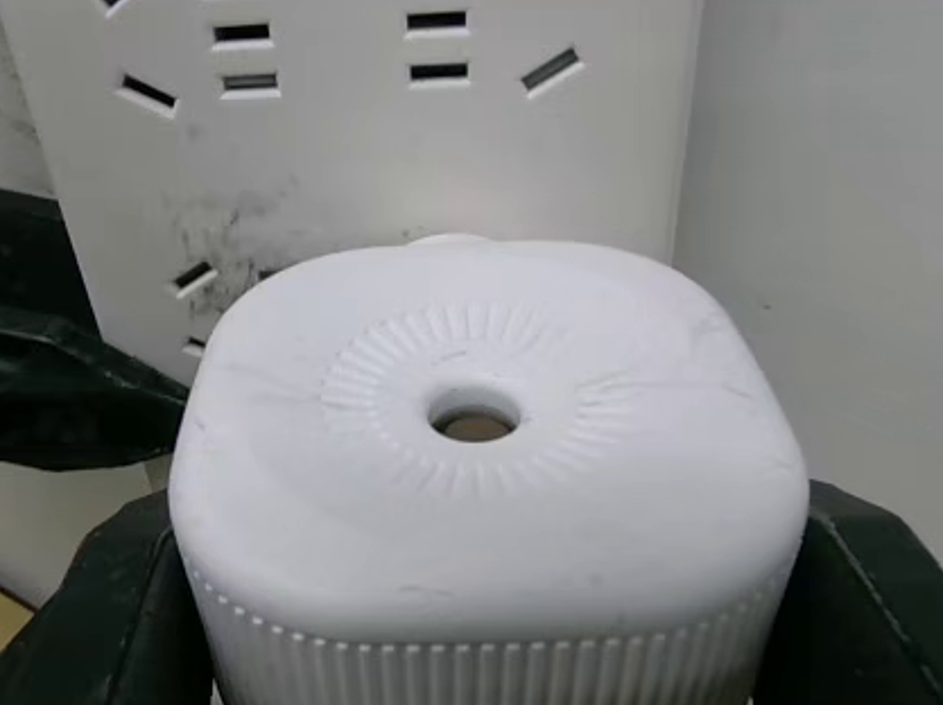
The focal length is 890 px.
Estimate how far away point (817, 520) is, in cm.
8.1
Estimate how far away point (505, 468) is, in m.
0.07
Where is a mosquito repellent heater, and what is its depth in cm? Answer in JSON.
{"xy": [485, 464], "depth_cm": 7.5}
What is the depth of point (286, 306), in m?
0.09
